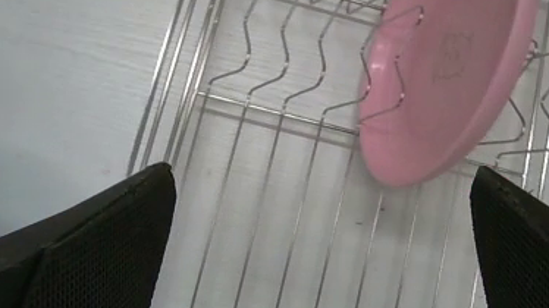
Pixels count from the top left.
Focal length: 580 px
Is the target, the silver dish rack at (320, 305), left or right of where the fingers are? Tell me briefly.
From what I can see, left.
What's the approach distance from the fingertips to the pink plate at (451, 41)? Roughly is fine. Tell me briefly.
Around 21 centimetres forward.
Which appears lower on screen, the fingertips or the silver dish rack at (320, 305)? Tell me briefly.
The silver dish rack at (320, 305) is lower in the image.
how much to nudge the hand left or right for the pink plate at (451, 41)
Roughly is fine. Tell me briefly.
From here, 8 centimetres right.
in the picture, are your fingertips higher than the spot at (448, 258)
Yes.
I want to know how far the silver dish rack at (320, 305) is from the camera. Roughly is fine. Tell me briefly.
Estimated at 45 centimetres.
